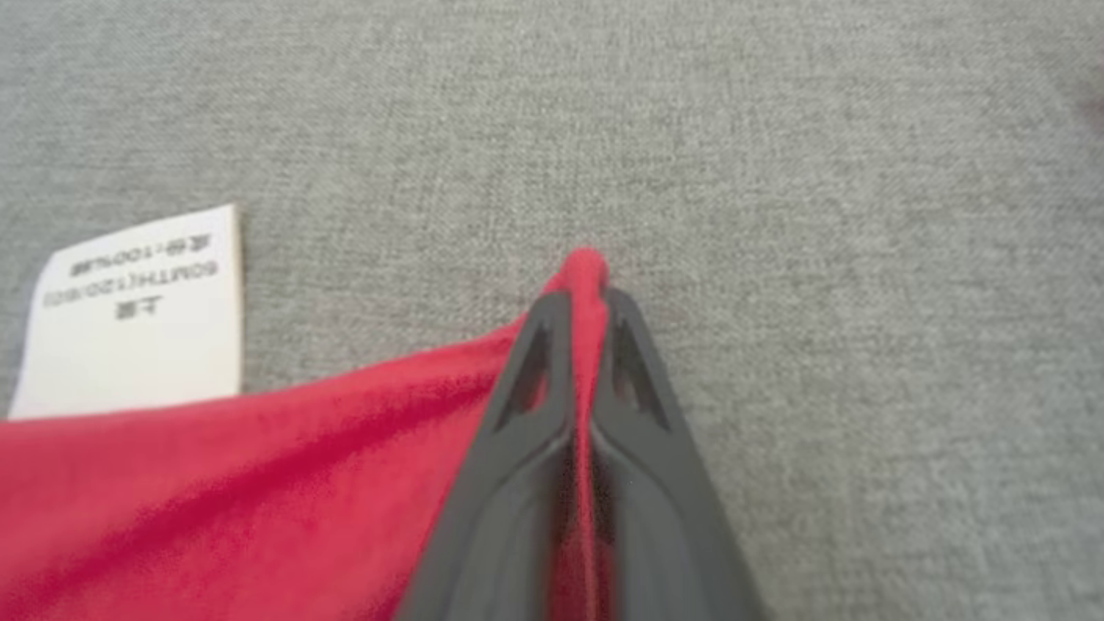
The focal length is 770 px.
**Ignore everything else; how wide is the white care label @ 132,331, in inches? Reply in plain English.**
The real-world width of the white care label @ 132,331 is close to 1.2 in.

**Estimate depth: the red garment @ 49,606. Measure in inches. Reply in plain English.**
Measured from the camera, the red garment @ 49,606 is 3.4 in away.

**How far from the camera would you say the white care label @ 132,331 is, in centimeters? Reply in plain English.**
The z-distance from the camera to the white care label @ 132,331 is 10.1 cm.

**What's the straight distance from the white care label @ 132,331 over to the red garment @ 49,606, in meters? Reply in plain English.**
The actual distance between the white care label @ 132,331 and the red garment @ 49,606 is close to 0.034 m.

